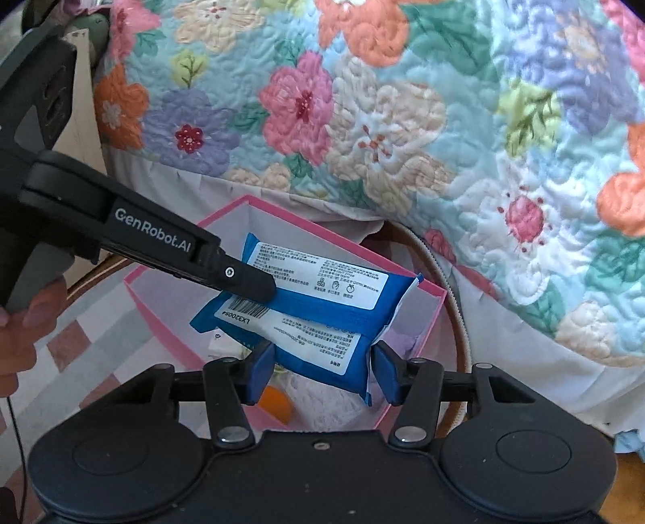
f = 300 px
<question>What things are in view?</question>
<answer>There's a floral quilt, a pink-rimmed box, a blue packet with white labels, a black gripper, part of a hand and a patterned floor covering.</answer>
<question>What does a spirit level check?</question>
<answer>Whether a surface is level or plumb</answer>
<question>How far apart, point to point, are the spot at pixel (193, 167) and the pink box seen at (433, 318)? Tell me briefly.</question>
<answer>Somewhere around 39.6 centimeters.</answer>
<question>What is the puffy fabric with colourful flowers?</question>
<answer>It's a quilted floral bedspread.</answer>
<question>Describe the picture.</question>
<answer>A black gripper holds a blue packet over an open pink-rimmed box, next to a bed covered with a floral quilt.</answer>
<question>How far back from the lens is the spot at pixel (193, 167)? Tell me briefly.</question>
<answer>Roughly 41.2 centimeters from the viewpoint.</answer>
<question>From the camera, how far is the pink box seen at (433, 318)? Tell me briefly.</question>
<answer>27.3 centimeters from the camera.</answer>
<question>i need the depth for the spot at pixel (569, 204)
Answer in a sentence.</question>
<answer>It's about 17.8 centimeters away.</answer>
